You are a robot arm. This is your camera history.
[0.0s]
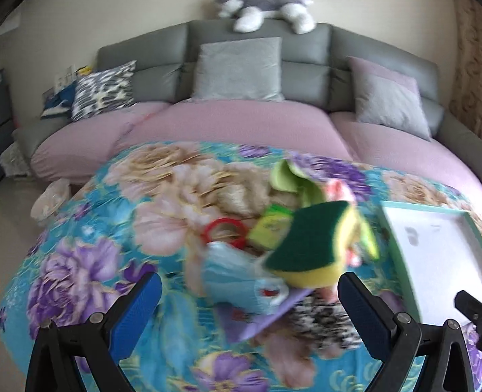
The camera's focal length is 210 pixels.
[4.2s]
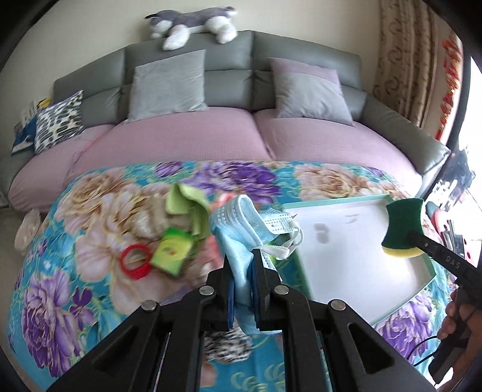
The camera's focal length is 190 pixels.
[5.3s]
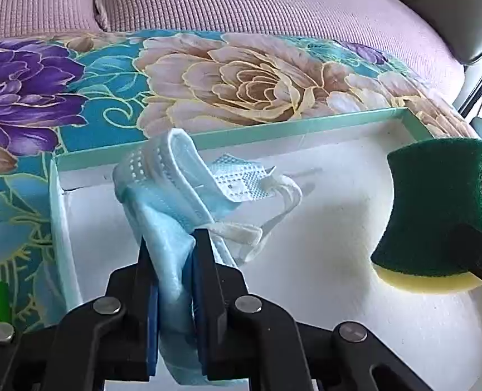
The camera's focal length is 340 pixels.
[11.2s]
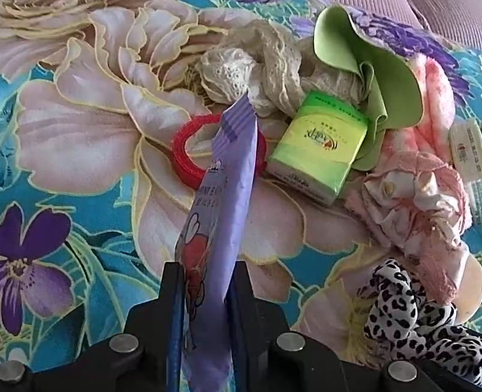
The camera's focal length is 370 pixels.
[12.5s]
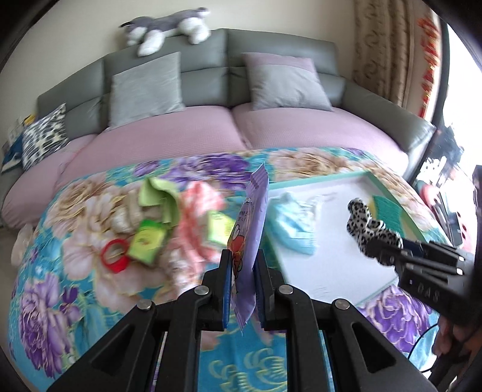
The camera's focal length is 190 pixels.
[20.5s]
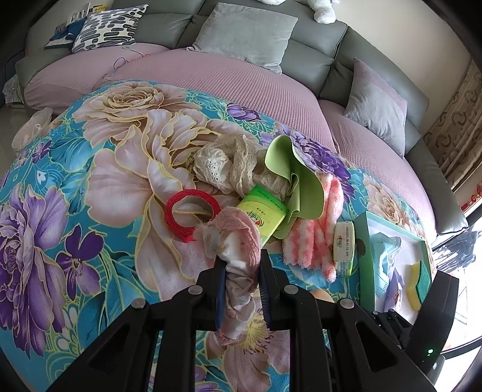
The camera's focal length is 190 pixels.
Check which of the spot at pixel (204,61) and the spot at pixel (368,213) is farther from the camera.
spot at pixel (204,61)
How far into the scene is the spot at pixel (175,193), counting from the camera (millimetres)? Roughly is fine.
198
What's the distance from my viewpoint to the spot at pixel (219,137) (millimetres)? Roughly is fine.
249
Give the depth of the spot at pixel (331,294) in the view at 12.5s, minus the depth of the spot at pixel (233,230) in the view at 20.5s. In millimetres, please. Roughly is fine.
99
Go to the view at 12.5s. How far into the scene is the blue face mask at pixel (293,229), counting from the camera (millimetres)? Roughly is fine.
254
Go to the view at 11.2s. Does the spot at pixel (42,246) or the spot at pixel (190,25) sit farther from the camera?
spot at pixel (190,25)
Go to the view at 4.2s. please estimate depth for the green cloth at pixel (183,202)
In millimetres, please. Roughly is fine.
274
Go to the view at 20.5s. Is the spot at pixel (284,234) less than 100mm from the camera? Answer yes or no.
no
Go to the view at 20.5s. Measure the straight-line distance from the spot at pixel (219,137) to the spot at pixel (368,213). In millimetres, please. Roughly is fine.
259
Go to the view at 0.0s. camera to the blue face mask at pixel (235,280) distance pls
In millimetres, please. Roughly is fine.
175
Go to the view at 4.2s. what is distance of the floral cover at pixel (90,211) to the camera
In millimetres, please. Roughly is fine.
304
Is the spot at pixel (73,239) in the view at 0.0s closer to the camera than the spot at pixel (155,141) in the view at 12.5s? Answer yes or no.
yes
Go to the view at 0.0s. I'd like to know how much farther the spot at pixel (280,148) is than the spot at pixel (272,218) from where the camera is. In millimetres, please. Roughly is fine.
221
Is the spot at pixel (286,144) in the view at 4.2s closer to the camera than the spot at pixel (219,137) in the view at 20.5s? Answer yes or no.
no
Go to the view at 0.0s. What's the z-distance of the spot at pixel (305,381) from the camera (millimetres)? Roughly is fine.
131
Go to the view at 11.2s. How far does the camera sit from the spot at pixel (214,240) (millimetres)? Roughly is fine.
104
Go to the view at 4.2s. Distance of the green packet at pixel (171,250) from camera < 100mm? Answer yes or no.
no
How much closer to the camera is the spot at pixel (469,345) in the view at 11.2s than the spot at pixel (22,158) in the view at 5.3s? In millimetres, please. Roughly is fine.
41
